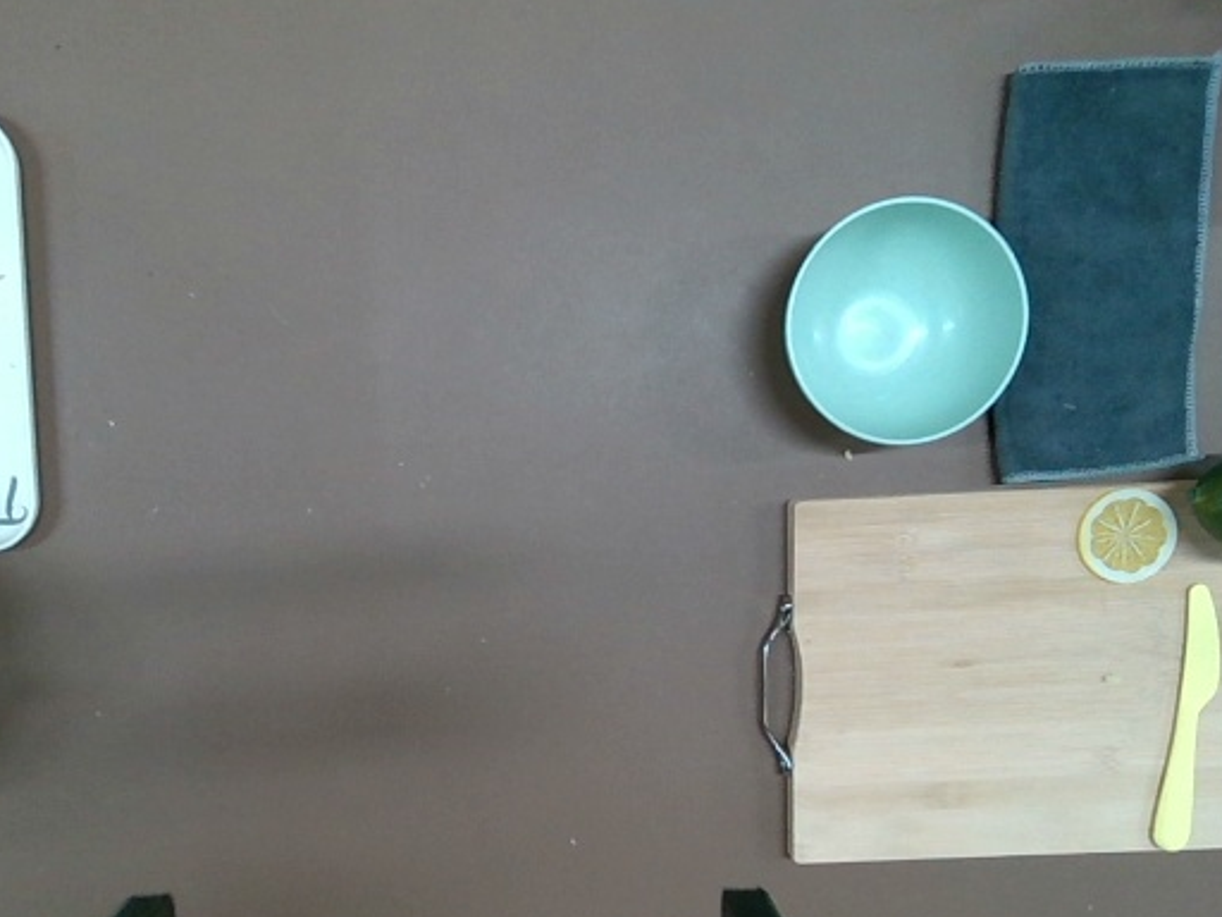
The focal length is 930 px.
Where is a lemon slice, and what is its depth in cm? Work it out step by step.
Position in the image: (1125, 540)
Opposite edges: (1079, 534), (1175, 534)
Apparent span = 1175 − 1079 = 96 px
Actual span ≈ 5.7 cm
Depth = focal length × actual span / apparent span = 930 × 5.7 / 96 = 55.2 cm
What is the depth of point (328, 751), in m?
0.605
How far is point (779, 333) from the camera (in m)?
0.560
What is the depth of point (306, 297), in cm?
56.2
